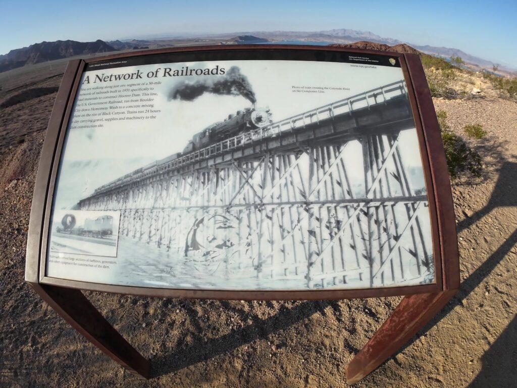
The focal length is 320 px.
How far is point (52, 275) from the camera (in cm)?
75.5
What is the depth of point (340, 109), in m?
0.789
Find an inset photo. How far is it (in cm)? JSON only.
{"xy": [85, 232], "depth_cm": 76.3}
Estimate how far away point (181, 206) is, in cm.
75.6
